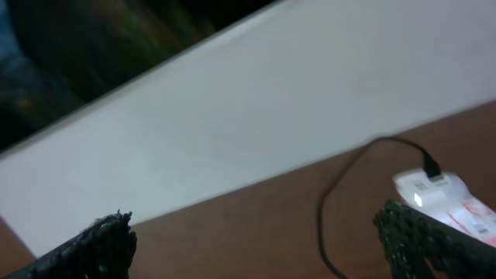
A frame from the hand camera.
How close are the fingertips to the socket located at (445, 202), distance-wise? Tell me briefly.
Distance is 31.9 cm.
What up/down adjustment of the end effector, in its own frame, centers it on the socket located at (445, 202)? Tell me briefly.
You'd move 12.4 cm down.
